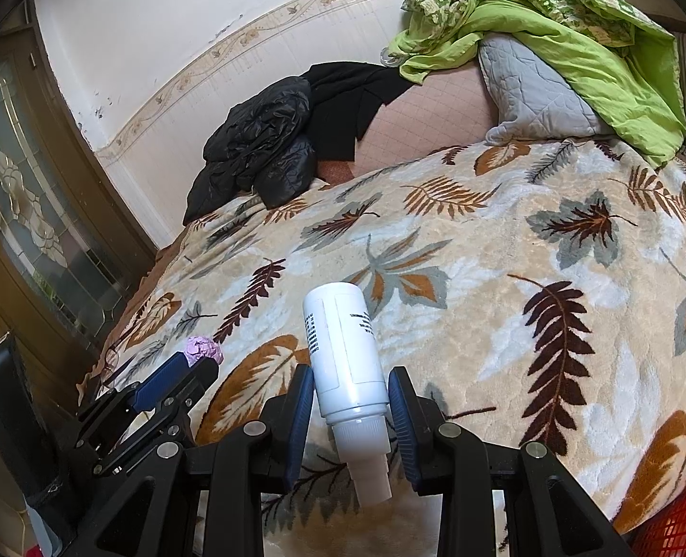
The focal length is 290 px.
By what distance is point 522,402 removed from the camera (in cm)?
15.6

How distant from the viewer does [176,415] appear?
0.13m

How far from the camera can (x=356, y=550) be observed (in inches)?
5.02

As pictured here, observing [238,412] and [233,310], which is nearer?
[238,412]

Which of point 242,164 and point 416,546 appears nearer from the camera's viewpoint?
point 416,546

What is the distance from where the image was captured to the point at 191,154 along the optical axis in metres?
0.96

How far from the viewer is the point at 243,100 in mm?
842

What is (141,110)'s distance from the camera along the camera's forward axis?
0.82m

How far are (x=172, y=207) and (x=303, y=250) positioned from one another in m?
0.99

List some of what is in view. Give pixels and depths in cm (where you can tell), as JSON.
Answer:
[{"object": "leaf-patterned blanket", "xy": [497, 278], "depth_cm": 25.3}, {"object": "purple paper ball", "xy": [204, 350], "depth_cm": 18.4}, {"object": "white bottle", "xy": [342, 350], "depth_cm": 11.5}, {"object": "glass-panelled wooden door", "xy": [25, 197]}, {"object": "red basket", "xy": [683, 521]}]

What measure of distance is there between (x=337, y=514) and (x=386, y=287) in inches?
8.87

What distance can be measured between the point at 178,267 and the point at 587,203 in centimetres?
82.8

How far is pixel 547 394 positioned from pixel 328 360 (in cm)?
15.4

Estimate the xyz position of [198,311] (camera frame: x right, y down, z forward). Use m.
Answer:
(-0.226, 0.049, 0.418)

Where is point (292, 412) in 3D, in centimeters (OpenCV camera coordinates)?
(-1.6, 4.3, 8.6)

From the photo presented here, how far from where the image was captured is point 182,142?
931mm

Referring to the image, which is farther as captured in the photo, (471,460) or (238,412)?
(238,412)

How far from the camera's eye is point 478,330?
0.720 ft
